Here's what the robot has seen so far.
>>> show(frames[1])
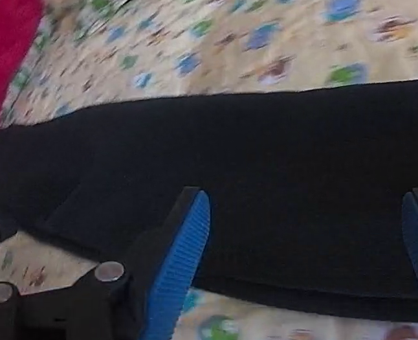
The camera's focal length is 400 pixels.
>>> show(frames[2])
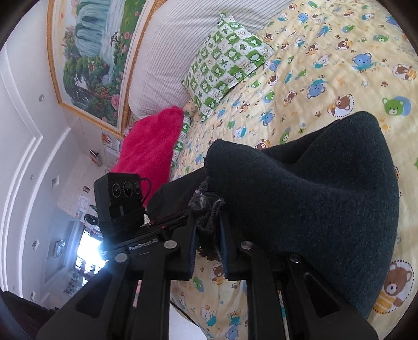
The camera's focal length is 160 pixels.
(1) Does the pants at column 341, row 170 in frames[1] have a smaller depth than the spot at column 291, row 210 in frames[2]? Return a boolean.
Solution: false
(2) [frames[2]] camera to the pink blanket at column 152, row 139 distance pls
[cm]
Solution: 63.2 centimeters
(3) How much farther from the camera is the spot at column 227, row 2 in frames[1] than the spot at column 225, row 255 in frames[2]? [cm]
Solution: 35.1 centimeters
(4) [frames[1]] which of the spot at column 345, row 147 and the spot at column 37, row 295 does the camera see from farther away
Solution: the spot at column 345, row 147
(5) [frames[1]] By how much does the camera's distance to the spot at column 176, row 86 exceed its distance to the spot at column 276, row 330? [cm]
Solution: 23.0 centimeters
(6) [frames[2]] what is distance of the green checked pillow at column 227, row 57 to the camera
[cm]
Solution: 36.3 centimeters
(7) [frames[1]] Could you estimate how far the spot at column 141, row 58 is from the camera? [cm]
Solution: 46.7 centimeters
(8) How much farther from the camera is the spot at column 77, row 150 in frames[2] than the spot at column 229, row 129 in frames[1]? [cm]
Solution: 202.3 centimeters
